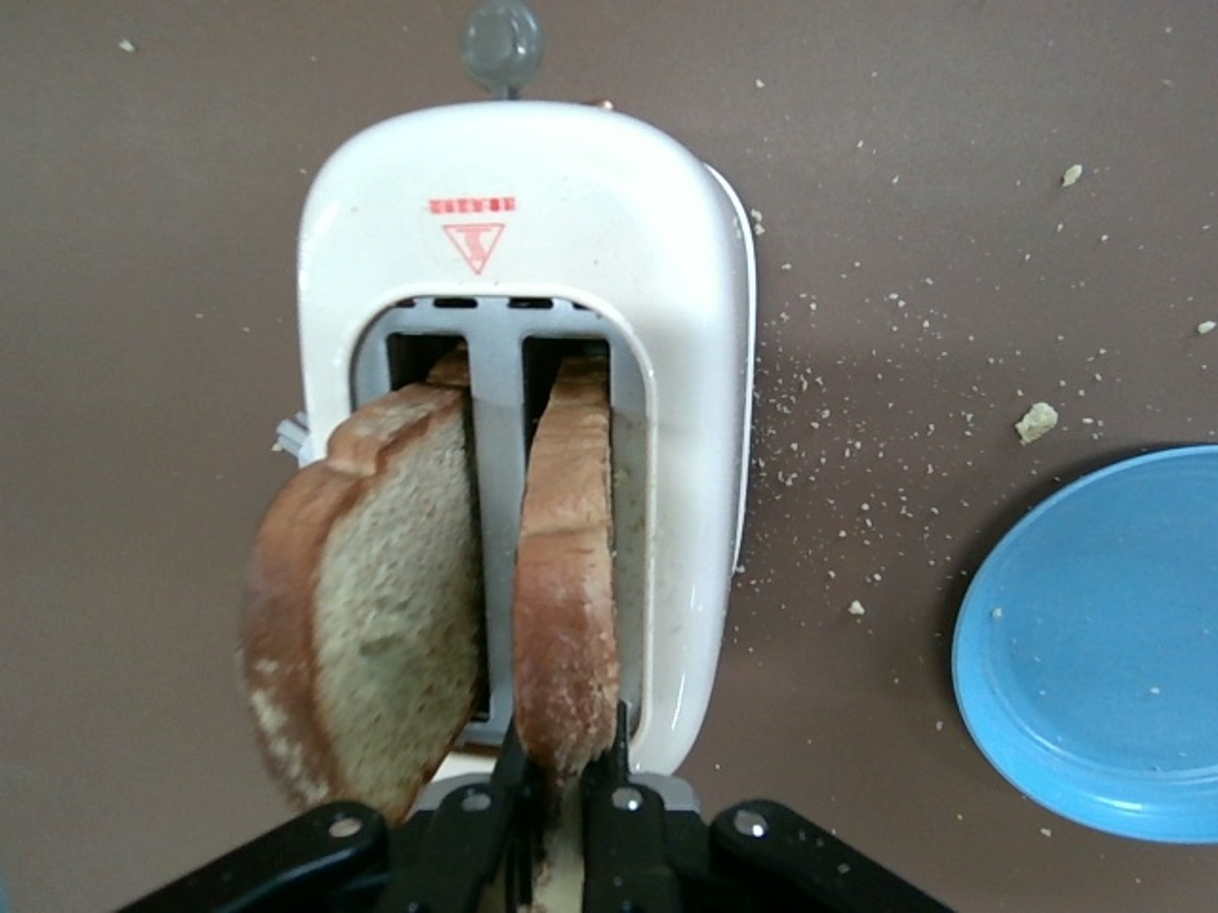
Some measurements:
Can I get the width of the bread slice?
Best guess: 18 mm.

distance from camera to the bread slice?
Roughly 131 mm.

